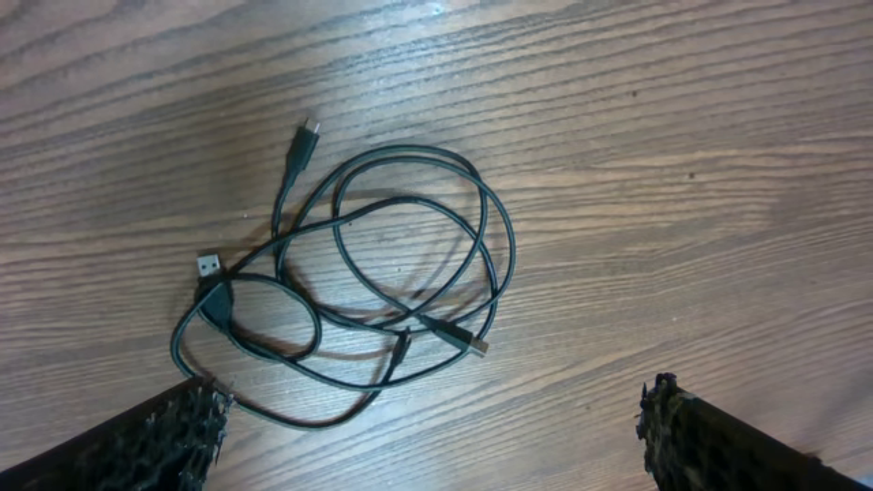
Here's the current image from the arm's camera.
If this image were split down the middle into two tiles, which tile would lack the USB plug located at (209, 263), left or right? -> Right.
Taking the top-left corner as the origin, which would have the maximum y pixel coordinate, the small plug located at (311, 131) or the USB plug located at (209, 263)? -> The USB plug.
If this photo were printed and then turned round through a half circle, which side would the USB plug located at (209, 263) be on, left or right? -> Right.
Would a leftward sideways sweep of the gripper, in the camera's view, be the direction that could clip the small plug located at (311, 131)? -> Yes.
